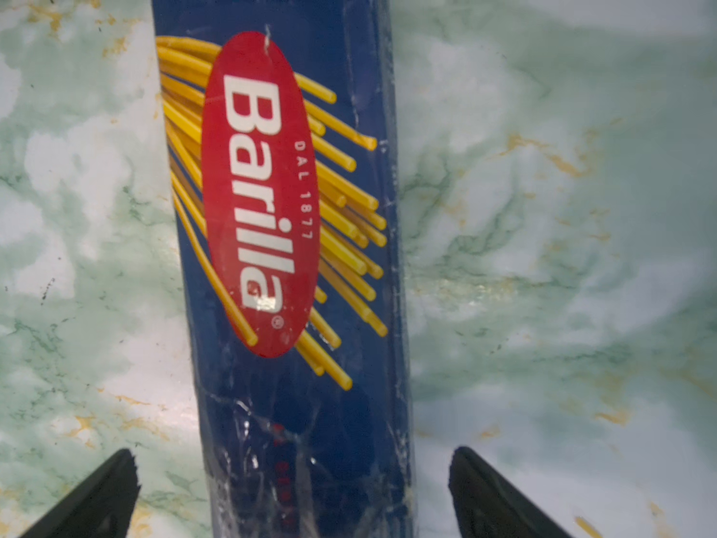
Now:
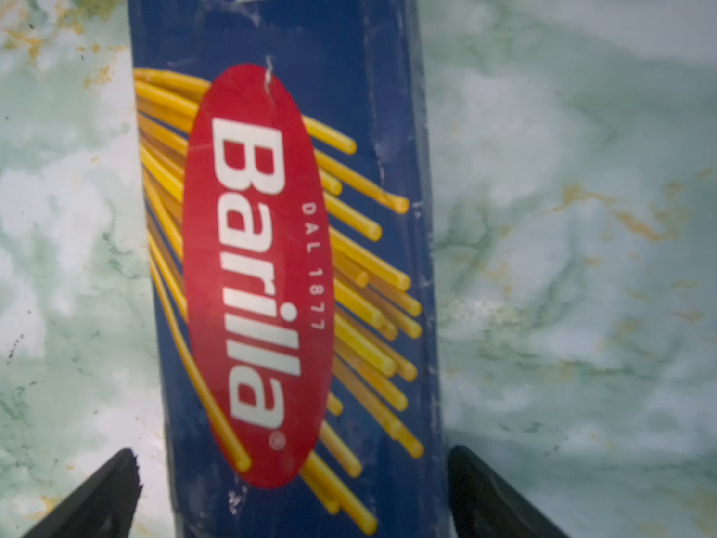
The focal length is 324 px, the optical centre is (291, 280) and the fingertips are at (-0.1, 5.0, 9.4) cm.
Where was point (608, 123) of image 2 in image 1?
[543, 82]
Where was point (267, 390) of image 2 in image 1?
[269, 284]
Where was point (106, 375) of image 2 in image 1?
[129, 309]
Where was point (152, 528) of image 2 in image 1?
[173, 434]
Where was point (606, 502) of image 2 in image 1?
[536, 387]
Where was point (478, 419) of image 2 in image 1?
[438, 328]
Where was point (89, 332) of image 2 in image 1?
[114, 273]
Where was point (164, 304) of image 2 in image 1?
[187, 226]
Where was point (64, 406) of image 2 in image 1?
[93, 338]
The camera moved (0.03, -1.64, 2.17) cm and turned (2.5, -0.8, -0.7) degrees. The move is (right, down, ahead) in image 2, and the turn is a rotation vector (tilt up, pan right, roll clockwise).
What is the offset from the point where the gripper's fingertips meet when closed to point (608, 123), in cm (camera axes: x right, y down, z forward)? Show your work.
In image 1: (543, 82)
Lens distortion: small
With the camera's turn undone = (543, 82) rotated by (-2.5, 0.8, 0.7) degrees = (546, 102)
Parallax in x = 546 − 608 = -62 px
Pixels from centre = 546 − 291 = 255 px
Depth = (focal length × move right − pixels from centre × move ahead) ÷ parallax = (324 × 0.03 − 255 × 2.17) ÷ (-62) = (9.72 − 553.35) ÷ (-62) = -543.63 ÷ (-62) = 8.8 cm
Right of the camera ≈ 8.6 cm
Down from the camera ≈ -4.0 cm
From the fingertips = (right, down, depth) − fingertips = (8.6, -4.0, 8.8) − (-0.1, 5.0, 9.4) = (8.7, -9.0, -0.6) cm
Is that point where the fingertips would close? no
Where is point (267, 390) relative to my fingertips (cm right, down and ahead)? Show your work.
In image 1: (269, 284)
Lens distortion: small
With the camera's turn undone = (269, 284) rotated by (-2.5, 0.8, 0.7) degrees = (273, 298)
Parallax in y = 298 − 390 = -92 px
Pixels from centre = 298 − 280 = 18 px
Depth = (focal length × move down − pixels from centre × move ahead) ÷ parallax = (324 × (-1.64) − 18 × 2.17) ÷ (-92) = (-531.36 − 39.06) ÷ (-92) = -570.42 ÷ (-92) = 6.2 cm
Right of the camera = (x − centre x) × depth ÷ focal length = (267 − 291) × 6.2 ÷ 324 = -0.5 cm
Down from the camera = (y − centre y) × depth ÷ focal length = (390 − 280) × 6.2 ÷ 324 = 2.1 cm
From the fingertips = (right, down, depth) − fingertips = (-0.5, 2.1, 6.2) − (-0.1, 5.0, 9.4) = (-0.4, -2.9, -3.2) cm
Is that point where the fingertips would close? no
